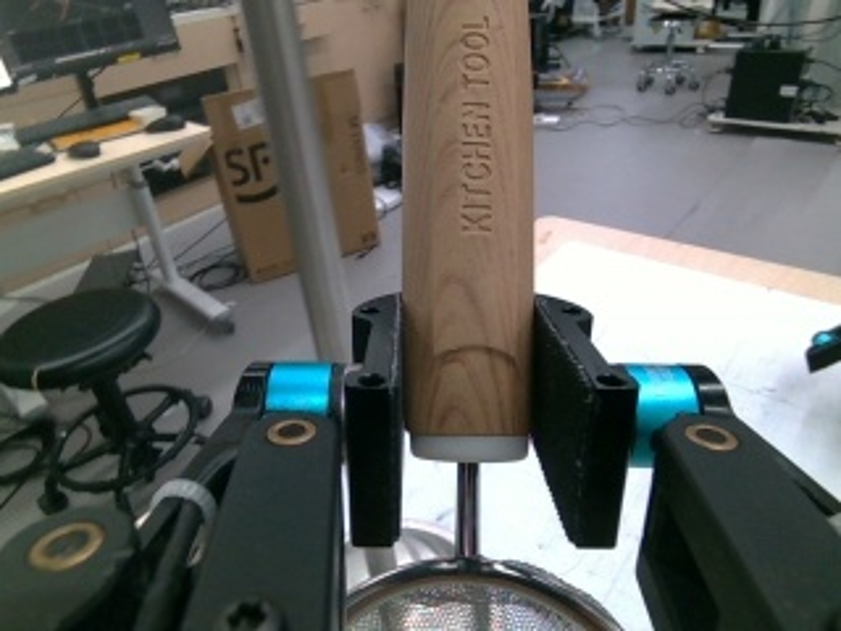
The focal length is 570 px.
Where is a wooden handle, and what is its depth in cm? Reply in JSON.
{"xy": [469, 93], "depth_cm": 10.3}
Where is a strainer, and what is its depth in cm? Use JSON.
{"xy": [469, 592], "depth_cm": 9.2}
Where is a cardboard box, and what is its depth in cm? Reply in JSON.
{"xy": [245, 177], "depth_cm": 190.6}
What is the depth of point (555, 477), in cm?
9.2
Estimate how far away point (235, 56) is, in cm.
260.2
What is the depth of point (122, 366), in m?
1.084
